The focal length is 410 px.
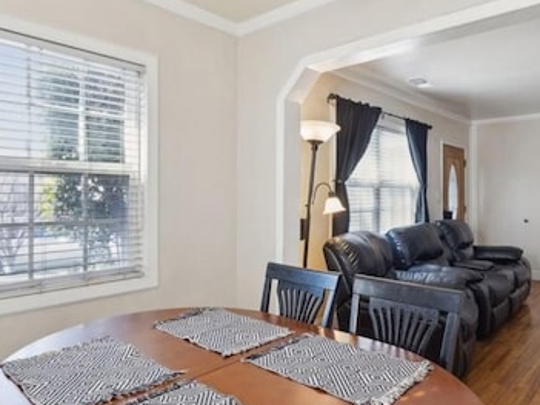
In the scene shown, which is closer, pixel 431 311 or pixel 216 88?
pixel 431 311

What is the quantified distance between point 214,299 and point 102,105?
59.6 inches

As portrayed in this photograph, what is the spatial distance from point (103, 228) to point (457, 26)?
7.41ft

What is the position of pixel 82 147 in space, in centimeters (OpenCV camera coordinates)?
(-107, -32, 242)

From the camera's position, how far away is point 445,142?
620 cm

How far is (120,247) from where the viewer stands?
261 cm

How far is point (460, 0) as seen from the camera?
204 cm

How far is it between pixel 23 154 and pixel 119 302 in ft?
3.26

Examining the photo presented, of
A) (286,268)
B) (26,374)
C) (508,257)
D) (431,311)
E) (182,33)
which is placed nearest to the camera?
(26,374)

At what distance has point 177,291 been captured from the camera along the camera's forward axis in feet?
9.31

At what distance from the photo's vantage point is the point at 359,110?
4.29 meters

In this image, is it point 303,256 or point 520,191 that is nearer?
point 303,256

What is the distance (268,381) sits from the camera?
125 centimetres

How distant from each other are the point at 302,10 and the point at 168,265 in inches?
75.6

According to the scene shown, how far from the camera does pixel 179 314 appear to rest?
6.37 ft

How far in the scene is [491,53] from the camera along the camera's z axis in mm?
3690

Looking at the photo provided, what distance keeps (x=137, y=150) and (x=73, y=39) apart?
2.30ft

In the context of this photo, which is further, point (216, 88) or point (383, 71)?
point (383, 71)

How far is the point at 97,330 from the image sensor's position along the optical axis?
174cm

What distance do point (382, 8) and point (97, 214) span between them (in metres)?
2.05

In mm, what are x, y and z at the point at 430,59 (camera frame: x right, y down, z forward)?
(1526, -1359, 3878)

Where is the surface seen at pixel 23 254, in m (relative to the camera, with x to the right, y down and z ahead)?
(-1.27, 0.27, 2.21)

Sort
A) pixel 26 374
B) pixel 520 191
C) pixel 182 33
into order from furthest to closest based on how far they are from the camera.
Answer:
1. pixel 520 191
2. pixel 182 33
3. pixel 26 374
